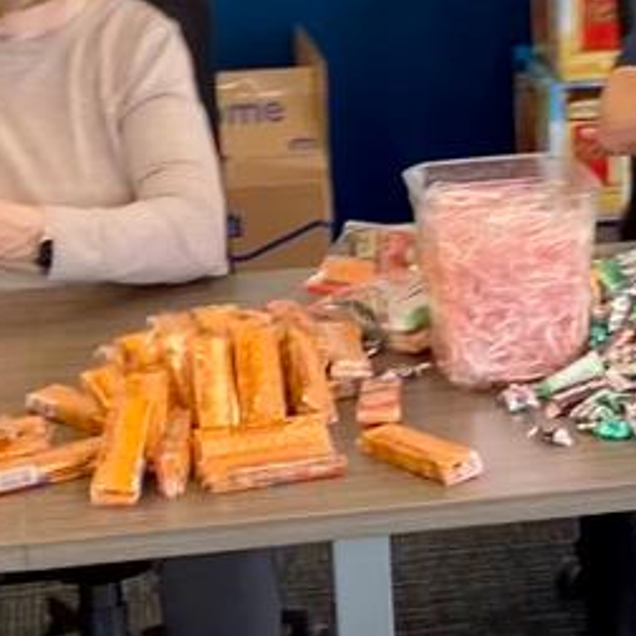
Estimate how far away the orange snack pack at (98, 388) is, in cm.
141.4
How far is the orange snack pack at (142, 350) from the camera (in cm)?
143.8
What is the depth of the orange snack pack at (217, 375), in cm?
137.5
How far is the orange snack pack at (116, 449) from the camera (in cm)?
129.2
